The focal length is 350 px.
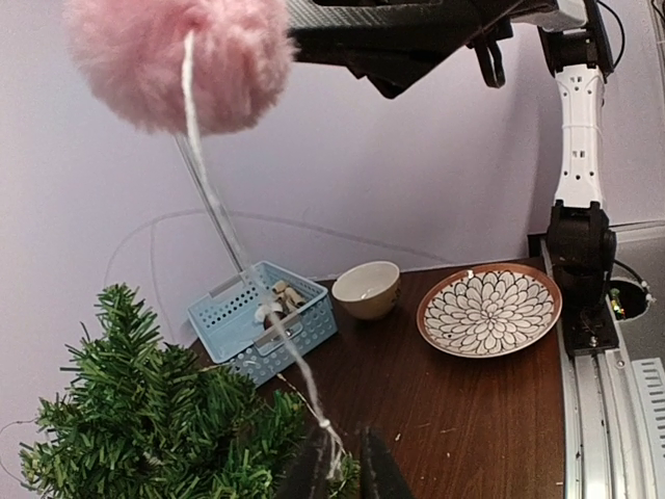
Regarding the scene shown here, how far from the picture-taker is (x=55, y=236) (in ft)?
1.670

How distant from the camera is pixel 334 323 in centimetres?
57.3

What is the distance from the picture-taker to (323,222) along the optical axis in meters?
0.785

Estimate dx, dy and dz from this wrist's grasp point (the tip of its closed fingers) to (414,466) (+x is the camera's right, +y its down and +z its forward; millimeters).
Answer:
(75, 161, 224)

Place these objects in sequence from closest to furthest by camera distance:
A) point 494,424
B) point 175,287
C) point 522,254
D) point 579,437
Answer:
point 579,437
point 494,424
point 522,254
point 175,287

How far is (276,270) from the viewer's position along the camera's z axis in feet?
2.328

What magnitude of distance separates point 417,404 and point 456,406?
49 mm

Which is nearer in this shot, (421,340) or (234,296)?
(421,340)

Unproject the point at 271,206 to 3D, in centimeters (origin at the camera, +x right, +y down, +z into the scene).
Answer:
(-16.6, -13.0, 81.6)

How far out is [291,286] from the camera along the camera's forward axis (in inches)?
26.87

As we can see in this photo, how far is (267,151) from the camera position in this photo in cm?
74.5

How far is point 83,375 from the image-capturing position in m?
0.155

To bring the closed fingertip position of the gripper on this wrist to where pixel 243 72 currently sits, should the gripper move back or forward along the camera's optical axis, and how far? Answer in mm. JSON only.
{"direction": "back", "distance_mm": 34}

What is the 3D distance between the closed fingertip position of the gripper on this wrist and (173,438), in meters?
0.139

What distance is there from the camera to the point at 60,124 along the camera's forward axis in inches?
20.35

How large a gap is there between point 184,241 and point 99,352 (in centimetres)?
68.3

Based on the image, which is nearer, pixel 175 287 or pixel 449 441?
pixel 449 441

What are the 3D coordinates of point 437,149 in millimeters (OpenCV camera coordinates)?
(177, -205, 605)

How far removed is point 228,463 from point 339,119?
2.052ft

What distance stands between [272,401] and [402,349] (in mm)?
205

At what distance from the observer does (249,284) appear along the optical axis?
760 millimetres

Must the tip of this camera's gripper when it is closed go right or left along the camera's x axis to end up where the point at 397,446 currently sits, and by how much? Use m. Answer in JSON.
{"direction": "right", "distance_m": 0.061}

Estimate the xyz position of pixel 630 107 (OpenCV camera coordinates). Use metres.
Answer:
(0.497, -0.264, 0.420)

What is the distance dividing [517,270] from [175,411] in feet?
1.632

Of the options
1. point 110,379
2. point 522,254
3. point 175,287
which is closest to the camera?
point 110,379

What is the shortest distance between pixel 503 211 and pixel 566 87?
0.298 meters
